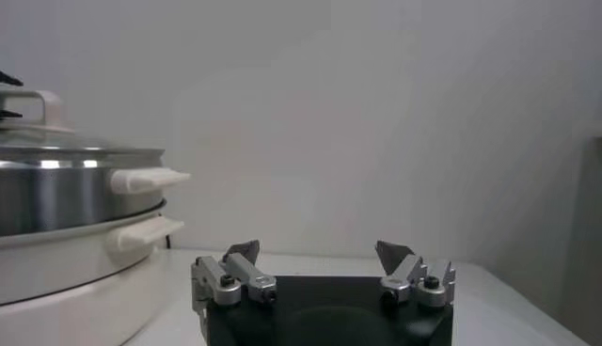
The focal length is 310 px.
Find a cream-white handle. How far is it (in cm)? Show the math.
Pixel: (133, 181)
Opposite edges: (110, 182), (187, 178)
Size in pixels = sqrt((187 - 110)^2 + (182 - 178)^2) = 77 px
True size: about 8.6 cm
Depth = focal length * true size / size in pixels = 310 * 8.6 / 77 = 34.6 cm
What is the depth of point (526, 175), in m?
0.626
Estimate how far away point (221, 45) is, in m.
0.631
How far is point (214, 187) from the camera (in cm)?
66.0
